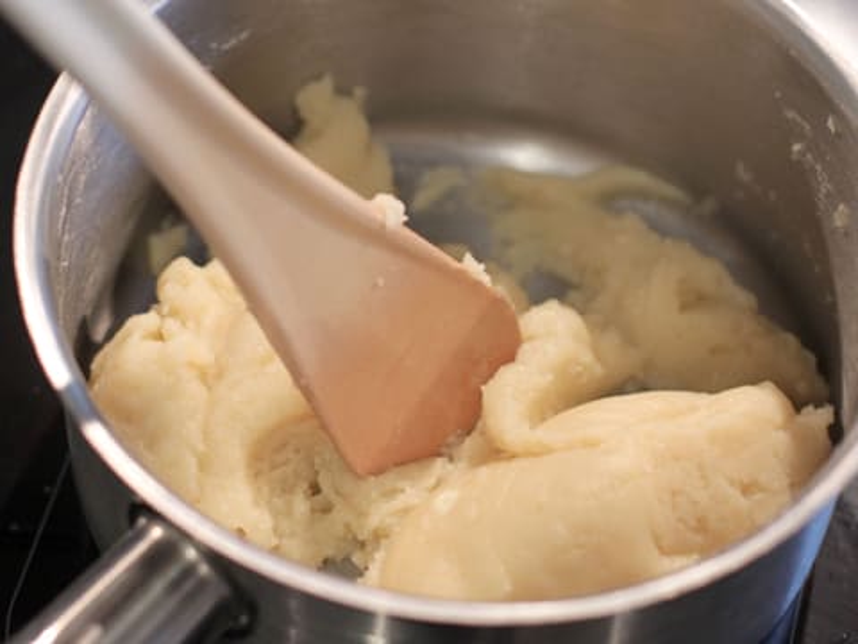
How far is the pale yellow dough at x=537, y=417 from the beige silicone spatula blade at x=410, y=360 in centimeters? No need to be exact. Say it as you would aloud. three centimetres
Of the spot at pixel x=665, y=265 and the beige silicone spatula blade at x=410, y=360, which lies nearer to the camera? the beige silicone spatula blade at x=410, y=360
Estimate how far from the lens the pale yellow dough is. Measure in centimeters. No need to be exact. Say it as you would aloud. thirty-nine centimetres
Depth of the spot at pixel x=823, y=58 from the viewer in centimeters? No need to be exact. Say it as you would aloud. forty centimetres
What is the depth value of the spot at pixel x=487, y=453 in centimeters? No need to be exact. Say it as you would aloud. thirty-nine centimetres
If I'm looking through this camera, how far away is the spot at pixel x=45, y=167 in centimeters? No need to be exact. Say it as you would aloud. thirty-seven centimetres
